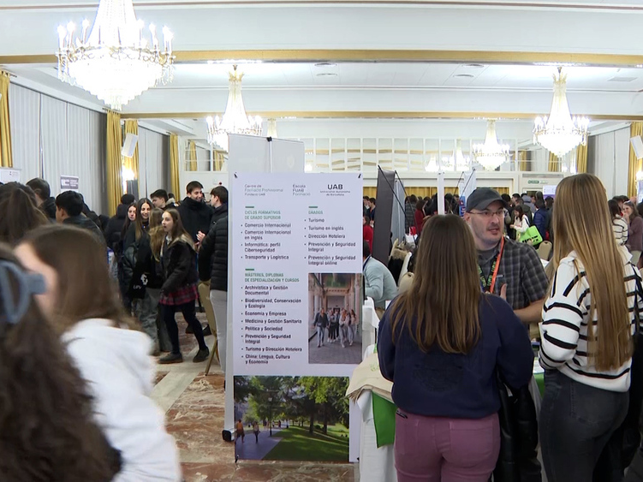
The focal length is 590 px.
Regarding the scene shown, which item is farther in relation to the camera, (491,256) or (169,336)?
(169,336)

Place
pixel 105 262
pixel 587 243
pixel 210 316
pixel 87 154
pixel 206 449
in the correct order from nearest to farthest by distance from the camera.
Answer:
pixel 105 262, pixel 587 243, pixel 206 449, pixel 210 316, pixel 87 154

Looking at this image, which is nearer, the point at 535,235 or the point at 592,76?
the point at 535,235

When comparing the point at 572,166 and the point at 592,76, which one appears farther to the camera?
the point at 572,166

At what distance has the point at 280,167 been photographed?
157 inches

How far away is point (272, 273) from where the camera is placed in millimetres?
3472

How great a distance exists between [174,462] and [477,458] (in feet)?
3.73

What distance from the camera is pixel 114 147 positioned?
13.9 meters

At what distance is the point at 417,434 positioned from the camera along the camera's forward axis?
209 cm

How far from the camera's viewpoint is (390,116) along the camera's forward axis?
1385 cm

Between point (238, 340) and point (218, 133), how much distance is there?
22.8 feet

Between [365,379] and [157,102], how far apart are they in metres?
12.2

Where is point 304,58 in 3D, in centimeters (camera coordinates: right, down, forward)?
(-23, -251, 821)

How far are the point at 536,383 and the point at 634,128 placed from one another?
560 inches

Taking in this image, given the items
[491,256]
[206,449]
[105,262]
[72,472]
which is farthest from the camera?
[206,449]

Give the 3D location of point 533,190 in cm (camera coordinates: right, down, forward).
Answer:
(629, -150, 1733)

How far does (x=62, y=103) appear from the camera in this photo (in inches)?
483

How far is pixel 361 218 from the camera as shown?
3.41m

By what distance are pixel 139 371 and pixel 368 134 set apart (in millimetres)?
16868

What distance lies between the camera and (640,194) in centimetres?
1421

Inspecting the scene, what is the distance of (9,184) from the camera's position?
11.2 feet

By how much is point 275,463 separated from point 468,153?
15.5 meters

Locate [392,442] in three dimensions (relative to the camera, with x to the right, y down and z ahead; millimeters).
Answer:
(304, 858, 2526)
